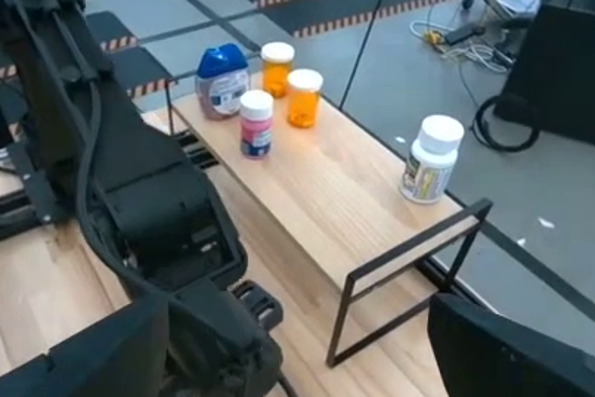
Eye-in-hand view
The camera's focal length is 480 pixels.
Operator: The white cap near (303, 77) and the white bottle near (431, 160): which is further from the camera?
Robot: the white cap
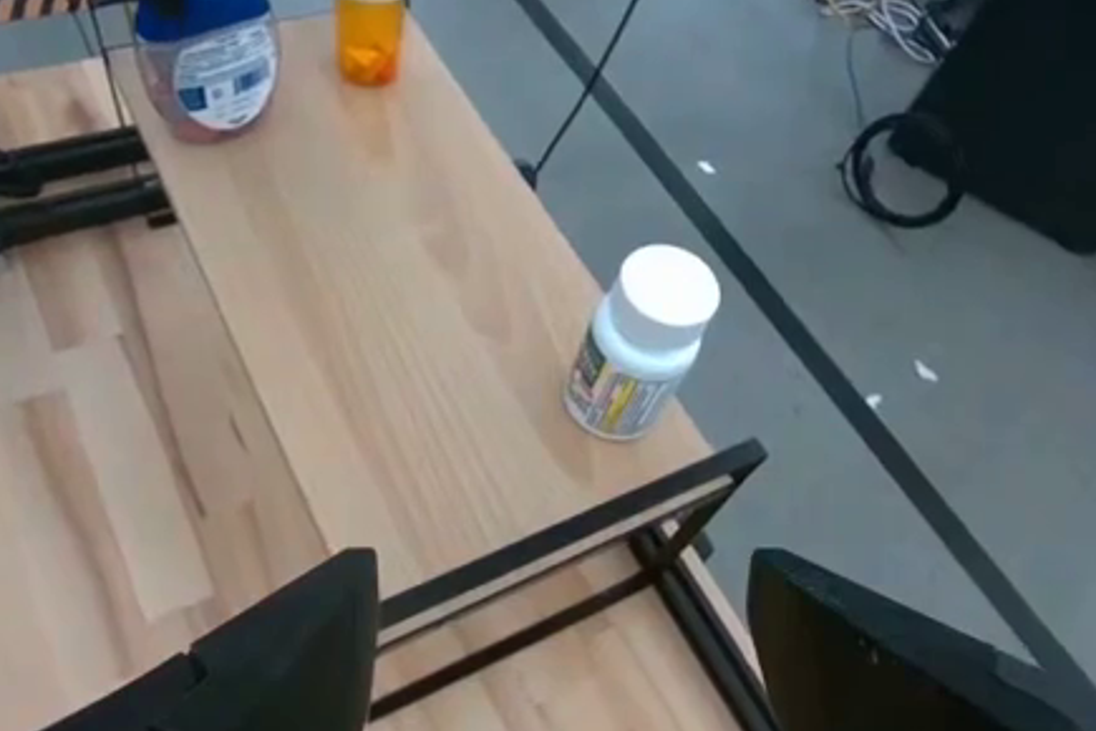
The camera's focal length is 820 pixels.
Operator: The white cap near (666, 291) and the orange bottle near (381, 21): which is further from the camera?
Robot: the orange bottle
